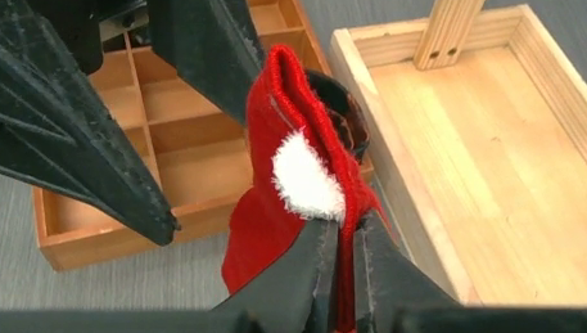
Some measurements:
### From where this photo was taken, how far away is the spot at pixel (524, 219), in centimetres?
50.2 centimetres

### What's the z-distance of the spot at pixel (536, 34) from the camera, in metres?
0.578 metres

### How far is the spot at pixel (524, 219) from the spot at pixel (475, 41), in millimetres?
214 millimetres

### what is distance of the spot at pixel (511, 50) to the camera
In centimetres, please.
61.7 centimetres

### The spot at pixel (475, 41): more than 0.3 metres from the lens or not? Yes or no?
Yes

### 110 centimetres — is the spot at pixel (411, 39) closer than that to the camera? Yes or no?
Yes

